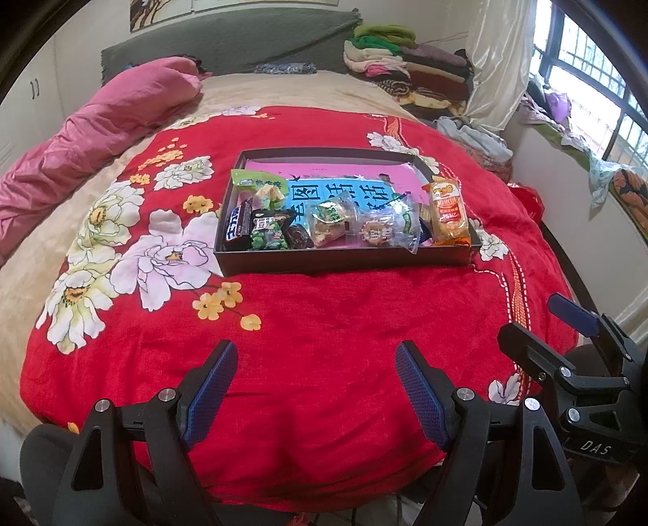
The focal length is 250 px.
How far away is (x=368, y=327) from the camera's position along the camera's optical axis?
22.5 centimetres

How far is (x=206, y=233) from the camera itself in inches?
10.87

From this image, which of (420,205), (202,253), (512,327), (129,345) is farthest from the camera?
(420,205)

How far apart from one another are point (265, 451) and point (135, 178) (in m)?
0.44

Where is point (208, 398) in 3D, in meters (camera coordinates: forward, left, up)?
(0.078, 0.041, -0.045)

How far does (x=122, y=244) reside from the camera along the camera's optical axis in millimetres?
260

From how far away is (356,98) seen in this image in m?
0.81

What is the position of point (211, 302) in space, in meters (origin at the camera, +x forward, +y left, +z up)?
(0.212, 0.098, -0.023)

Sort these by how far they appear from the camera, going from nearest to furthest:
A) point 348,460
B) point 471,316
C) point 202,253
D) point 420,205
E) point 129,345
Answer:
point 348,460 < point 129,345 < point 471,316 < point 202,253 < point 420,205

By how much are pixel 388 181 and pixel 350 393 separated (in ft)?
1.04

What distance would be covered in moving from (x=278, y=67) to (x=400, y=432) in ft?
6.55

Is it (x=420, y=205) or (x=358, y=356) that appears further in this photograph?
(x=420, y=205)

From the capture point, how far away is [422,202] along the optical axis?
339 millimetres

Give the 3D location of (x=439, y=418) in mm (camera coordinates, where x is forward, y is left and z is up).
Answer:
(63, -38, -44)

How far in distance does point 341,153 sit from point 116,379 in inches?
17.20

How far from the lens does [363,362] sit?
20.4cm

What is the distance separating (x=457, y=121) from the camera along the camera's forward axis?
4.078ft

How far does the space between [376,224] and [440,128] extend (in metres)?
1.56

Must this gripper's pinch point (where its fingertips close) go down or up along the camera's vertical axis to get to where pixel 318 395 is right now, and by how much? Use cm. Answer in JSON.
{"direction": "down", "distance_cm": 6.0}

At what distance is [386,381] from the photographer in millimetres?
195

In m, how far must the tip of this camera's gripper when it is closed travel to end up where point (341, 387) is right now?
0.08

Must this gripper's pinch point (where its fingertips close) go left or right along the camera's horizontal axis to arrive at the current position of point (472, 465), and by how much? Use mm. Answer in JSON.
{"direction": "right", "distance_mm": 39}

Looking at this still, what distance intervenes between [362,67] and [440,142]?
1.32 metres

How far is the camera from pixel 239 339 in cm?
20.2

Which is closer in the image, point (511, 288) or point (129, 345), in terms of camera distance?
point (129, 345)

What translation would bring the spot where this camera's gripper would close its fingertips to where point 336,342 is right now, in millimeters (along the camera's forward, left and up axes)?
(83, -15, -22)
